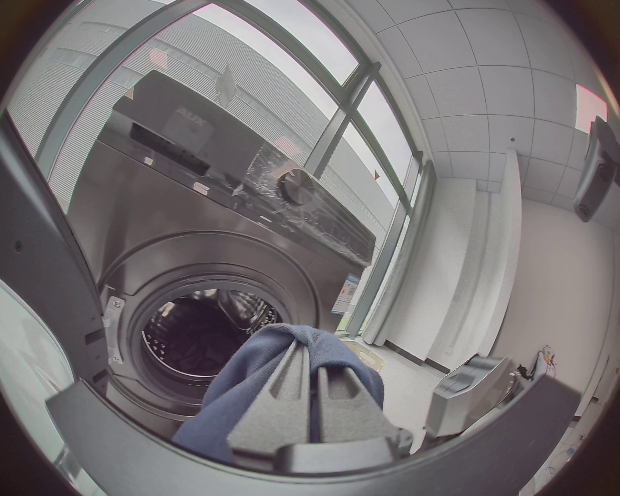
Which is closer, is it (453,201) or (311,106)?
(311,106)

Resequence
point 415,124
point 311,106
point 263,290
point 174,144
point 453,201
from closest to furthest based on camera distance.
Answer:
point 174,144
point 263,290
point 311,106
point 415,124
point 453,201

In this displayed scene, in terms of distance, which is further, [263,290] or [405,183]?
[405,183]

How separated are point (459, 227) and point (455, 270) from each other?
66.3 centimetres

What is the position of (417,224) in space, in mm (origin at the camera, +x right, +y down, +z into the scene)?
(1497, -305, 2067)

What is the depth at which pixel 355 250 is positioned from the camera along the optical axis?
1.259ft

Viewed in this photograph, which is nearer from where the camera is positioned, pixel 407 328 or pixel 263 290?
pixel 263 290

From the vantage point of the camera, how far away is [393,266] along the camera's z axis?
6.810 feet

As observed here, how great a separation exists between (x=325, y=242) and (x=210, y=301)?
43.0cm

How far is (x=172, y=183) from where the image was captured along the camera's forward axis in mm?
165

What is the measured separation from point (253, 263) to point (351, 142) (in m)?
1.504

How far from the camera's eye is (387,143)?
1662mm

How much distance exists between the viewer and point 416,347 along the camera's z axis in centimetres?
183.7

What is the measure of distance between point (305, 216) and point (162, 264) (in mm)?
232

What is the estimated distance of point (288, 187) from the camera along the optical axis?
25.1 centimetres

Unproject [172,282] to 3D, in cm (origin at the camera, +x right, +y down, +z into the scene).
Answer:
(-19.2, 5.1, 19.1)

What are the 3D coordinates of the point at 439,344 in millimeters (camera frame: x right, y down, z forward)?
(1845, 1403, 1789)

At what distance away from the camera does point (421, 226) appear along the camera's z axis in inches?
84.99

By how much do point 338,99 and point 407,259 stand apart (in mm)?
1976

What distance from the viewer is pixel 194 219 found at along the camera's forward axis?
0.192 metres

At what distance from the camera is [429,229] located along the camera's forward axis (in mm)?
2229

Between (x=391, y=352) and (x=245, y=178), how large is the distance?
257.8 cm

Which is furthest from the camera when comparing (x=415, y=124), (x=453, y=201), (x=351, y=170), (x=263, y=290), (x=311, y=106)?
(x=453, y=201)
